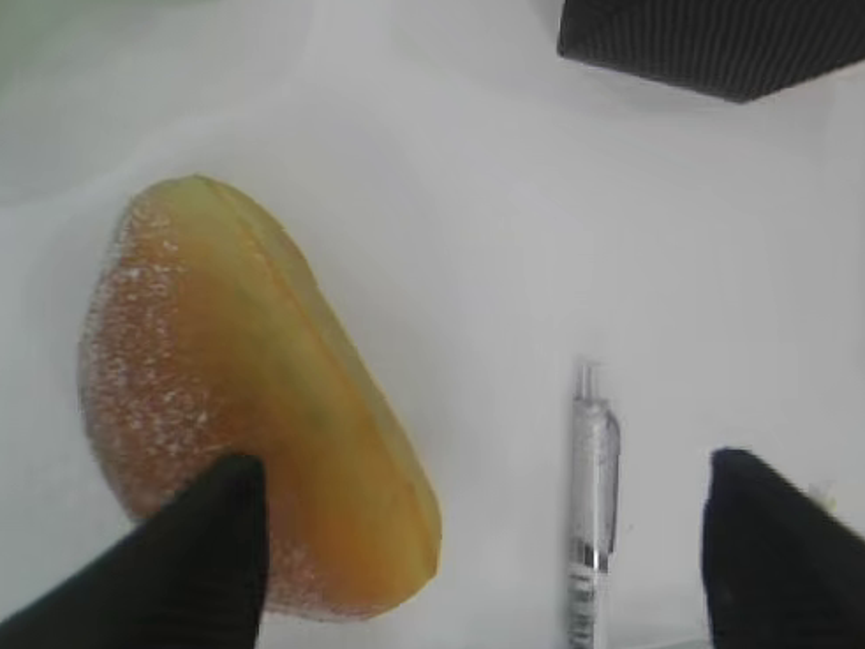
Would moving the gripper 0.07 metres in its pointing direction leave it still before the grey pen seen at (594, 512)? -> yes
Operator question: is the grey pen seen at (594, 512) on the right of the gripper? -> yes
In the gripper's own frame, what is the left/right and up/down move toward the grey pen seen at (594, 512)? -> right 0.034 metres / down 0.085 metres
